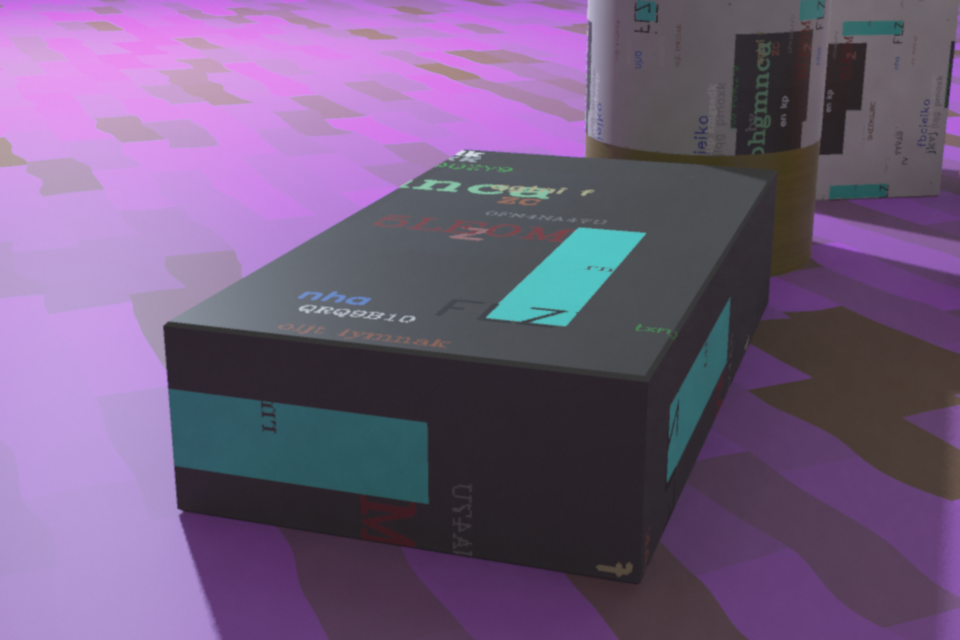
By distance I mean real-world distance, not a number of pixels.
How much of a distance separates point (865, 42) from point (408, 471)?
0.326m

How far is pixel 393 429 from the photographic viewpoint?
0.259m

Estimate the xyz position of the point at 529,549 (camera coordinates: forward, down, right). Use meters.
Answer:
(0.257, 0.043, 0.009)

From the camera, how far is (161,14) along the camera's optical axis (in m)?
1.157

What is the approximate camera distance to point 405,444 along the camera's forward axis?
25.9 cm

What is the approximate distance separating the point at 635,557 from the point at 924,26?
33.5 centimetres

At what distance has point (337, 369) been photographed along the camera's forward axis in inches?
10.18

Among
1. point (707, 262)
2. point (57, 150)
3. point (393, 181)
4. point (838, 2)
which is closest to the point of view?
point (707, 262)

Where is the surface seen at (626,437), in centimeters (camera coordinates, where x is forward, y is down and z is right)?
(24.4, 2.1, 2.6)

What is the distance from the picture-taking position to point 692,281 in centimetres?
29.3

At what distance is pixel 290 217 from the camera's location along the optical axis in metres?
0.509

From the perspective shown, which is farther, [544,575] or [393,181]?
[393,181]

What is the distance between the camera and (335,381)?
260 mm

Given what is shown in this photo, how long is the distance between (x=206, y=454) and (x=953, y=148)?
455 mm

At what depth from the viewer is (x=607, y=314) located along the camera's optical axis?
27.2 centimetres

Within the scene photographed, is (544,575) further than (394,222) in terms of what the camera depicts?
No

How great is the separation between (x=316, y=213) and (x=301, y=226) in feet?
0.063
